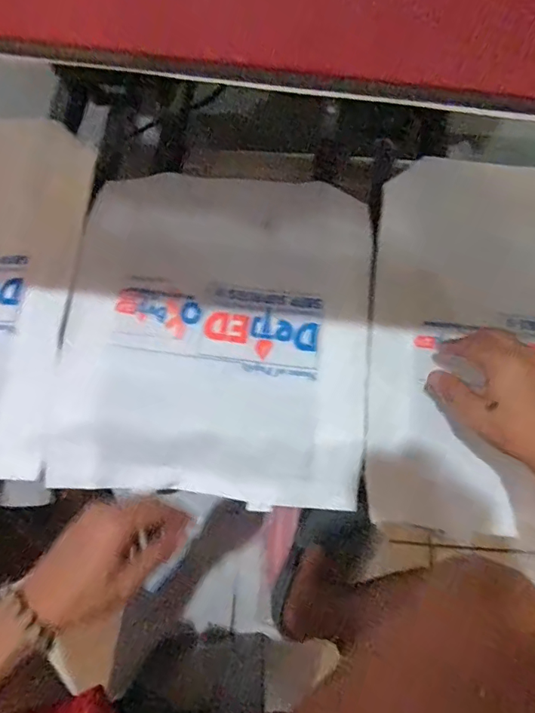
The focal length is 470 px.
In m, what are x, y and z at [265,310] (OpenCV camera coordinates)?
(-0.002, -0.050, 0.518)

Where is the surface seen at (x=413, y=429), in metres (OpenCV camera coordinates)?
(0.151, 0.076, 0.479)

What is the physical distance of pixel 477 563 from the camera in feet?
1.188

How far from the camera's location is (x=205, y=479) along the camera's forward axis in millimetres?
495

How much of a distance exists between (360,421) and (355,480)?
6.1cm

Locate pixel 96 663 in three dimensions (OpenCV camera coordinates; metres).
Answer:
(-0.312, 0.562, 0.852)

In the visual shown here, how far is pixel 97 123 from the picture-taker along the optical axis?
0.715 m

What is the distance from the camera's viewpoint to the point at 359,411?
48.5 cm

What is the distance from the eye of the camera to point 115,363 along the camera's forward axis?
494mm

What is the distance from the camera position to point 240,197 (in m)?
0.557

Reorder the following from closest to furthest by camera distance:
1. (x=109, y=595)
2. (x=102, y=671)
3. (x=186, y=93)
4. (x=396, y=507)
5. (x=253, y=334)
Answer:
(x=109, y=595) < (x=396, y=507) < (x=253, y=334) < (x=186, y=93) < (x=102, y=671)

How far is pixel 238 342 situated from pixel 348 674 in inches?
12.70

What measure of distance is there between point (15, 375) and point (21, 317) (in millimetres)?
65

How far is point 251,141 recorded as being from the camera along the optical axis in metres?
0.743

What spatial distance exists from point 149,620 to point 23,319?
681 millimetres

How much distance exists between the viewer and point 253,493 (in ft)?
1.599

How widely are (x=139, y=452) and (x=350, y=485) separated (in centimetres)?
22.4

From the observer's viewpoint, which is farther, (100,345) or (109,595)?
(100,345)

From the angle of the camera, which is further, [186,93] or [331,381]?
[186,93]

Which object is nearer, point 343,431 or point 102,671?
point 343,431

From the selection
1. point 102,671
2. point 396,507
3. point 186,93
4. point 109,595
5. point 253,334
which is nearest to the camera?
point 109,595

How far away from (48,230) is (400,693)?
567mm

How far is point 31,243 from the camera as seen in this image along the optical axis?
535mm
